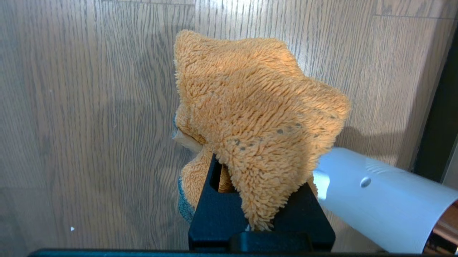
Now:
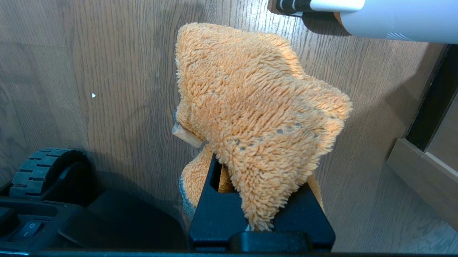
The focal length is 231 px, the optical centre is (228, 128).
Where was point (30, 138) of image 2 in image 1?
out of view
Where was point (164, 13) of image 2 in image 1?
[143, 158]
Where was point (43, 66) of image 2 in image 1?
[21, 205]
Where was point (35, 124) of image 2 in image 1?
out of view
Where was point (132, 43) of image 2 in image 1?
[112, 183]
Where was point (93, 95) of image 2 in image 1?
[72, 228]
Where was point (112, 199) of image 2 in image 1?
out of view
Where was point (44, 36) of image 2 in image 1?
[24, 180]
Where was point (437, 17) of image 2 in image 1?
[386, 238]
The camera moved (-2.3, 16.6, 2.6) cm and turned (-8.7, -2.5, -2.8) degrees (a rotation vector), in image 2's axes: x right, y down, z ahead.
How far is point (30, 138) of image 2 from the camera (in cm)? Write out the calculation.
Same point in image 1: out of view, so can't triangulate
Estimated depth: about 46.5 cm
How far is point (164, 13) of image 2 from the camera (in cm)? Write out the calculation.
Same point in image 1: (143, 158)
Lens distortion: small
Corrected for the turn = (143, 158) rotated by (8.7, 2.5, 2.8) degrees = (154, 119)
Shift in y = 119 - 13 = 106 px
Pixels from centre = 119 - 128 = -9 px
Depth = (focal length * move down - pixels from centre * move ahead) / shift = (231 * 16.6 - (-9) * 2.6) / 106 = (3834.6 - (-23.4)) / 106 = 3858 / 106 = 36.4 cm
